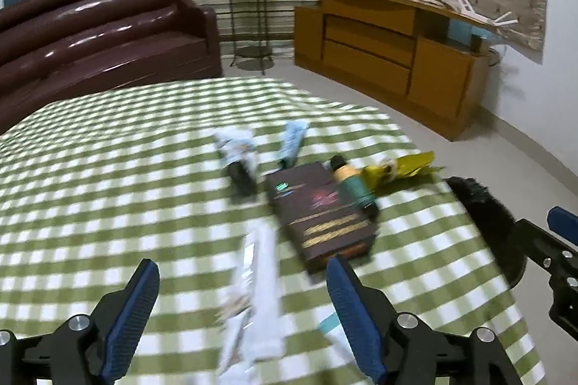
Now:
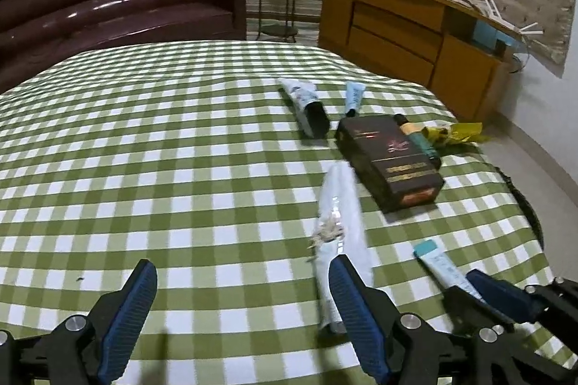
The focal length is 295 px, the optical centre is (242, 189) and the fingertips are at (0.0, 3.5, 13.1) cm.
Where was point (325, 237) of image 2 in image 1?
[228, 312]
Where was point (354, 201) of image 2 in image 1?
[270, 266]
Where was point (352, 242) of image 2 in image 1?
[261, 312]
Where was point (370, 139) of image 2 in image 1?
[291, 196]
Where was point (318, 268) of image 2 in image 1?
[224, 341]
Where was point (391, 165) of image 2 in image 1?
[311, 225]
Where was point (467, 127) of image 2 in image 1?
[417, 159]
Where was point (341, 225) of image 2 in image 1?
[249, 297]
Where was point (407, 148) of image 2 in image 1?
[336, 199]
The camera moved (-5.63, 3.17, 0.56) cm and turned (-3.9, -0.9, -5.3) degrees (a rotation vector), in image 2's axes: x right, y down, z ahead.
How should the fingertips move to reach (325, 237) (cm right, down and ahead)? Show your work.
Match in image 1: (228, 312)
Lens distortion: small
With the camera's turn undone = (228, 312) rotated by (3.9, 0.9, 5.3) degrees = (223, 287)
Parallax in x = 223 - 325 = -102 px
Pixels from centre = 223 - 242 = -19 px
Depth = (focal length * move right - pixels from centre * move ahead) / parallax = (295 * (-5.63) - (-19) * 0.56) / (-102) = (-1660.85 - (-10.64)) / (-102) = -1650.21 / (-102) = 16.2 cm
Right of the camera: about 4.8 cm
Down from the camera: about 2.7 cm
From the fingertips = (right, down, depth) - fingertips = (4.8, 2.7, 16.2) - (0.0, 3.5, 13.1) = (4.8, -0.8, 3.1) cm
Between the fingers? no
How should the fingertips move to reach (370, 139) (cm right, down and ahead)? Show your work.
Match in image 1: (291, 196)
Lens distortion: too large to triangulate
Depth by eye: about 20.6 cm
Right of the camera: about 9.7 cm
Down from the camera: about -3.7 cm
From the fingertips = (right, down, depth) - fingertips = (9.7, -3.7, 20.6) - (0.0, 3.5, 13.1) = (9.7, -7.2, 7.5) cm
Between the fingers? no
